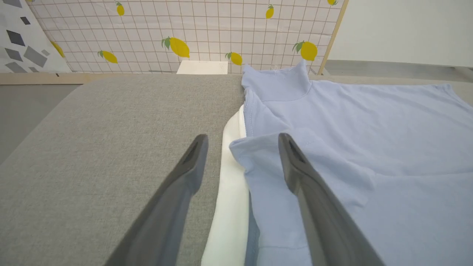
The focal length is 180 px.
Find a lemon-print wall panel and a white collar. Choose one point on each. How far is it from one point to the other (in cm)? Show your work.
Lemon-print wall panel: pixel (207, 29), depth ≈ 71.8 cm
White collar: pixel (229, 192), depth ≈ 19.5 cm
Gap across the image ≈ 47.8 cm
Depth gap = 71.8 - 19.5 = 52.3 cm
Straight-line distance = √(gap across the image² + depth gap²) = √(47.8² + 52.3²) = 70.9 cm
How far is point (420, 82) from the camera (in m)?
0.39
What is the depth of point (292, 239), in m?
0.16
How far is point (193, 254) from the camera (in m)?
0.16
